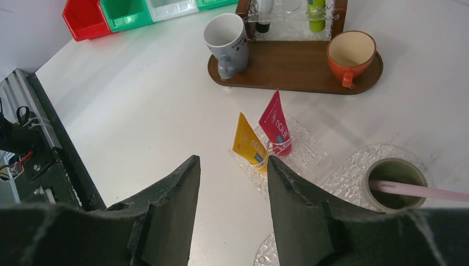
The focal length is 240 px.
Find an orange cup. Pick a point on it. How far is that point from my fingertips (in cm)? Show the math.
Where the fingertips would meet: at (234, 160), depth: about 14.9 cm
Orange cup: at (352, 45), depth: about 34.9 cm
Forward = object depth - fingertip depth = 34.9 - 14.9 = 20.0 cm
Right of the fingertips: about 17.3 cm
Down from the fingertips: about -14.5 cm
Straight-line distance = sqrt(forward^2 + right^2 + down^2) = sqrt(20.0^2 + 17.3^2 + (-14.5)^2) = 30.2 cm
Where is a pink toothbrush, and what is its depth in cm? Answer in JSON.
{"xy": [393, 188], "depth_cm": 29.4}
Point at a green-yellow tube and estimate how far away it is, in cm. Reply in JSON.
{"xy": [314, 14], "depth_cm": 40.6}
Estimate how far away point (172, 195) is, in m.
0.084
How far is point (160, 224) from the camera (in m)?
0.067
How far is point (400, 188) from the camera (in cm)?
28.7
